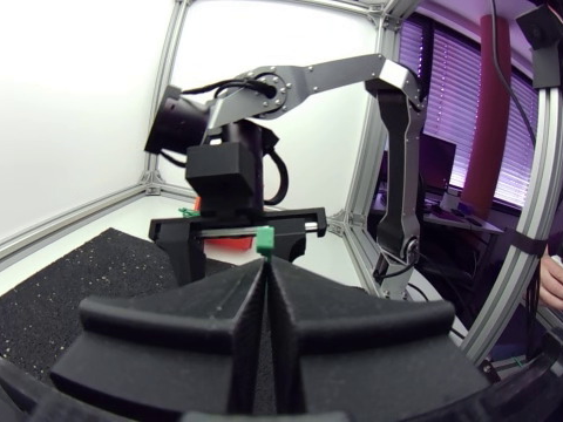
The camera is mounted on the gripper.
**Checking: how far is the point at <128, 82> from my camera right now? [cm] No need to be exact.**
63

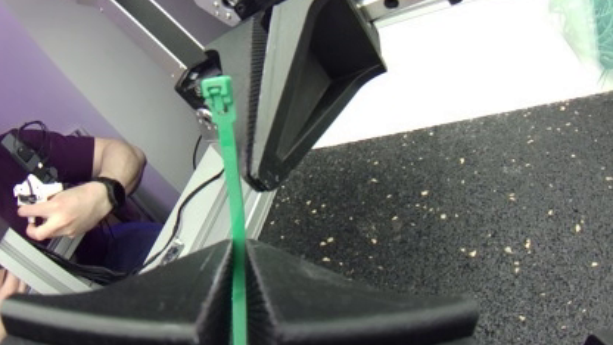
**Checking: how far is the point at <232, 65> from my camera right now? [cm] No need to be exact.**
13

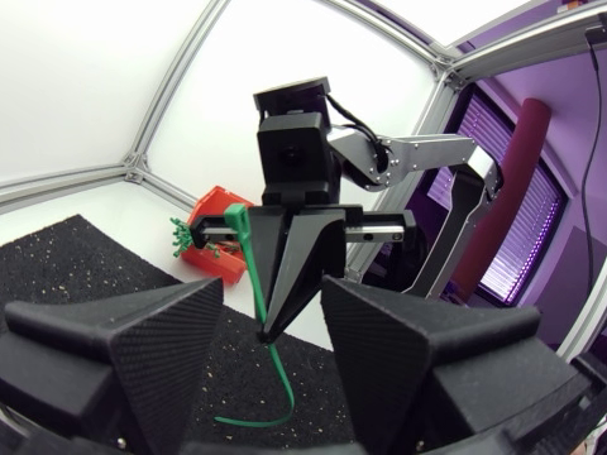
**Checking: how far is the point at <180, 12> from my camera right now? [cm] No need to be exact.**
53

